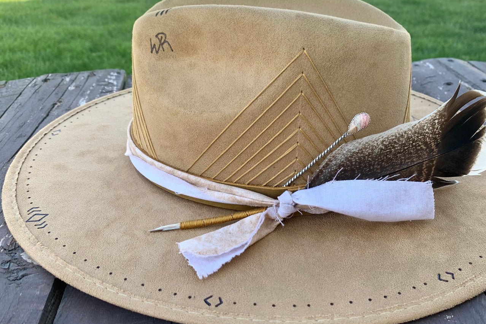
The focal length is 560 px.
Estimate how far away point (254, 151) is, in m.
0.391
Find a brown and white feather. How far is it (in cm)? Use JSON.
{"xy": [426, 145], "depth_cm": 38.7}
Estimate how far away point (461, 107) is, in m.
0.387
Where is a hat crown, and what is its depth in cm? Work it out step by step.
Location: (263, 79)
Edge pixels: (133, 97), (408, 57)
Size in pixels = √((408 − 133)² + (97 − 57)²) = 278 px
Physical size ≈ 19.3 cm
Depth = focal length × physical size / size in pixels = 560 × 19.3 / 278 = 38.9 cm
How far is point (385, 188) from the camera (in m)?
0.378
